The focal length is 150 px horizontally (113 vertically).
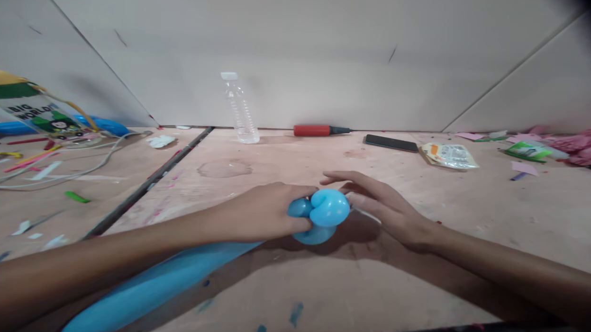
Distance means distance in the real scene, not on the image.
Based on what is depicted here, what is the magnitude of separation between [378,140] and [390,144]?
0.144 ft

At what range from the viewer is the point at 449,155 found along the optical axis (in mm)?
433

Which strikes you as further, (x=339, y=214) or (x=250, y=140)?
(x=250, y=140)

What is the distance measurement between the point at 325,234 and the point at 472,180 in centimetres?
45.3

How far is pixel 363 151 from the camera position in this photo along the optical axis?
0.46m

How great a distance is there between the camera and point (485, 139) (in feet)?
1.83

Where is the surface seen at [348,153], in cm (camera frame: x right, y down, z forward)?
(15.8, -5.0, 44.4)

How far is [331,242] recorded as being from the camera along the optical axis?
22.9 centimetres

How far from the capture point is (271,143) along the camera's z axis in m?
0.48

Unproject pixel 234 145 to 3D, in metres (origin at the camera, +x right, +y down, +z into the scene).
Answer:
(-0.180, -0.083, 0.468)

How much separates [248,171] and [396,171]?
0.37 metres

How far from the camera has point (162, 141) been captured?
0.46m

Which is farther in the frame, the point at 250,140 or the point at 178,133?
the point at 178,133

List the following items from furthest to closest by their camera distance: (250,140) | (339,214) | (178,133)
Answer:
1. (178,133)
2. (250,140)
3. (339,214)

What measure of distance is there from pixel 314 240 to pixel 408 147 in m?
0.49

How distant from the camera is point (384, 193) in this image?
186mm

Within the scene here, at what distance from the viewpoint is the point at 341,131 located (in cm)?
52.2

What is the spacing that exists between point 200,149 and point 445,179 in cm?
65.4

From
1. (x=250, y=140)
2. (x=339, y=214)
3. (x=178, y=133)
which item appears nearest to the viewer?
(x=339, y=214)

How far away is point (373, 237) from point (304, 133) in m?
0.42

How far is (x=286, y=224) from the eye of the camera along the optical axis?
0.16 m

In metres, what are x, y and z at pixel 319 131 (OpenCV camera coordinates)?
(0.082, -0.155, 0.509)
